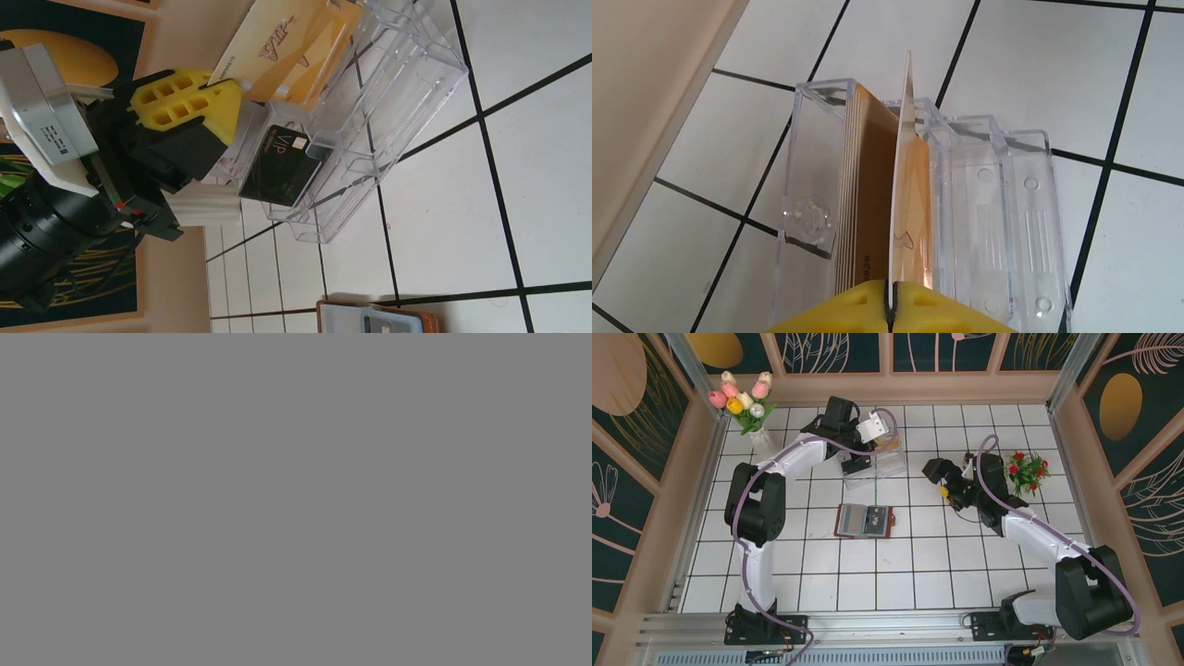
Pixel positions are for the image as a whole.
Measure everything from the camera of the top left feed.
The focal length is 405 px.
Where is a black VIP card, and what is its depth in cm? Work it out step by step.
Pixel: (286, 164)
Edges: (256, 157), (309, 182)
Size in pixels = √((309 − 256)² + (182 − 157)²) = 59 px
Physical size ≈ 4.7 cm
Distance = focal length × physical size ÷ size in pixels = 405 × 4.7 ÷ 59 = 32.3 cm
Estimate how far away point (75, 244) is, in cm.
25.4
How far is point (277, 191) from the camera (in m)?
0.35
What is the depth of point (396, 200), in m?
0.29
